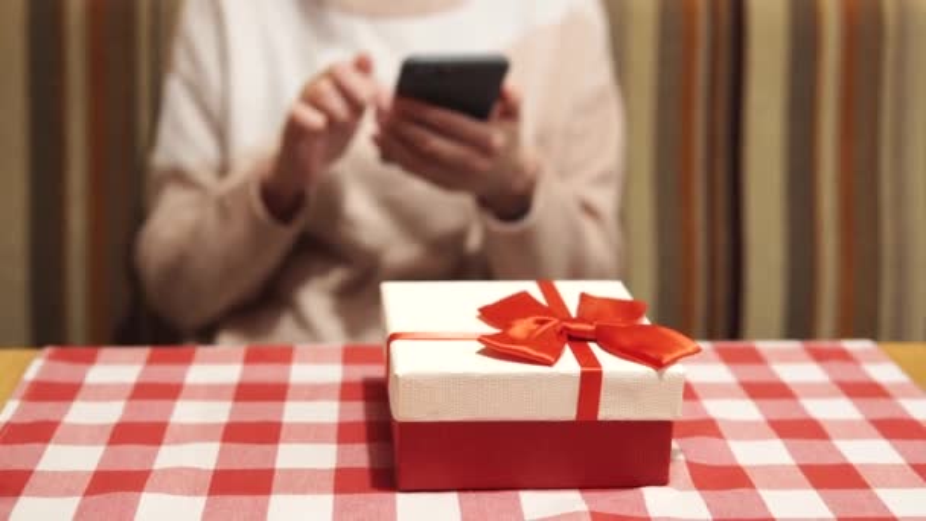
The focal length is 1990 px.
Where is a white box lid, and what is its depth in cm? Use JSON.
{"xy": [497, 378], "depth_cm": 109.1}
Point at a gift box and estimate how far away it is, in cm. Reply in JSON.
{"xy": [527, 387], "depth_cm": 109.4}
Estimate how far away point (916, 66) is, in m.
1.584
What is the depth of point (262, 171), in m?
1.507
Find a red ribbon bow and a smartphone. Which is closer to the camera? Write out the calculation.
Red ribbon bow: pixel (585, 326), depth: about 114.3 cm
Smartphone: pixel (454, 81), depth: about 143.1 cm
Depths: 114.3 < 143.1
Closer: red ribbon bow
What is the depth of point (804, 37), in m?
1.581
